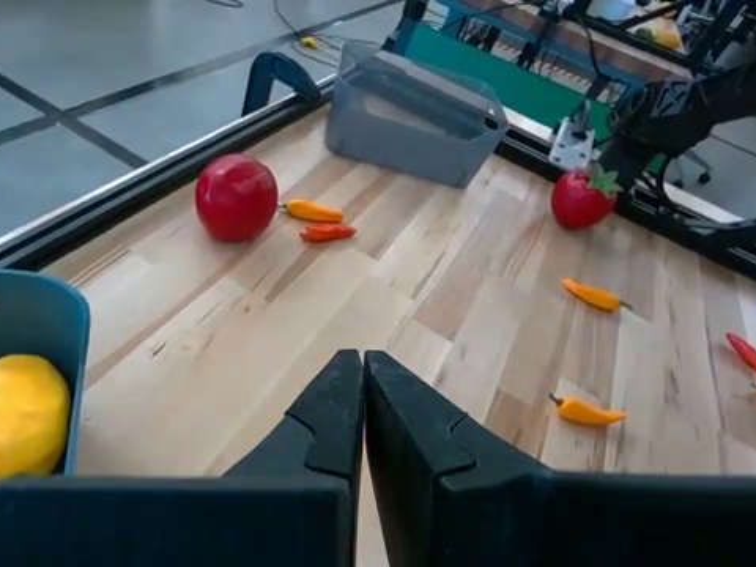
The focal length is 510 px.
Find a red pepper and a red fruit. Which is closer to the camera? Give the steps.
Red pepper: at (748, 353), depth: about 48.6 cm
Red fruit: at (238, 188), depth: about 40.0 cm
Depths: 40.0 < 48.6
Closer to the camera: red fruit
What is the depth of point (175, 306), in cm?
36.5
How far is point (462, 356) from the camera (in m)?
0.402
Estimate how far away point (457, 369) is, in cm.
39.2
